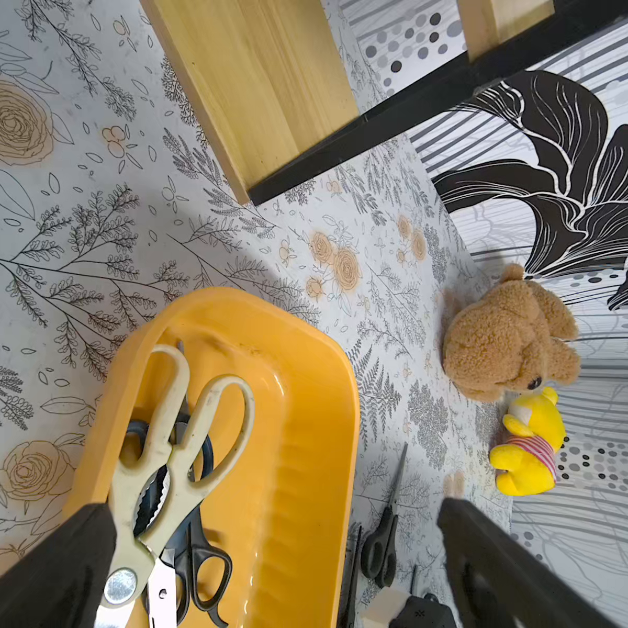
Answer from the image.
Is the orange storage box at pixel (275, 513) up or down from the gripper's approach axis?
down
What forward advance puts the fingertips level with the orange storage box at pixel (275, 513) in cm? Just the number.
10.7
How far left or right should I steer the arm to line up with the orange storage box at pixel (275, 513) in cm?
right by 0.5
